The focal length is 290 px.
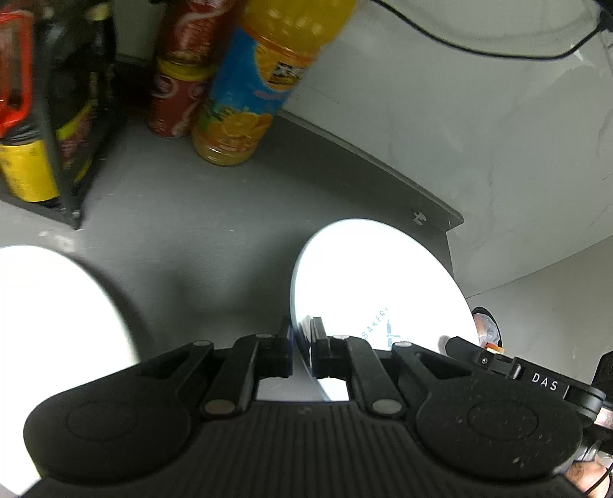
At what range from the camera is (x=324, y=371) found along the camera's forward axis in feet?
0.340

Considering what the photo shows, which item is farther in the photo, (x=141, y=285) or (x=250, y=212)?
(x=250, y=212)

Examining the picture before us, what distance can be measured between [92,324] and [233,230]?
0.541ft

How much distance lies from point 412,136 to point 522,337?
2.658ft

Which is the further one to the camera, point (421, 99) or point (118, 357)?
point (421, 99)

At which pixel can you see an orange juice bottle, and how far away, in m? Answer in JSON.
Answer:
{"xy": [249, 99], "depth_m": 0.215}

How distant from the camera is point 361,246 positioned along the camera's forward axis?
0.202 metres

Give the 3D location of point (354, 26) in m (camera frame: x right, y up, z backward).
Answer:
(0.049, 0.234, -0.215)

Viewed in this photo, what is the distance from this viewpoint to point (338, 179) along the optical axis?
15.56 inches

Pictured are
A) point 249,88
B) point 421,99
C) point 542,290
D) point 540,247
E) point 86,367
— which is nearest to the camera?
point 86,367

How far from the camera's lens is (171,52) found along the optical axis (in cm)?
18.5

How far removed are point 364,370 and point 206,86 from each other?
27.9 cm

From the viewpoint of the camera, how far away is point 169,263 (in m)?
0.235

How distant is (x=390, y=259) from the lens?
0.694 feet

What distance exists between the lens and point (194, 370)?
75 mm

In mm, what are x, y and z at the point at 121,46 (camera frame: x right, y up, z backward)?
(-212, 243, -206)

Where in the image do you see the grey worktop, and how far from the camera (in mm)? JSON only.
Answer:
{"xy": [184, 229], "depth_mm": 254}

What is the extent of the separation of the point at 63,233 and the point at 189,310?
0.142 metres

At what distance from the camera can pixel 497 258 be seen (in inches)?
25.87
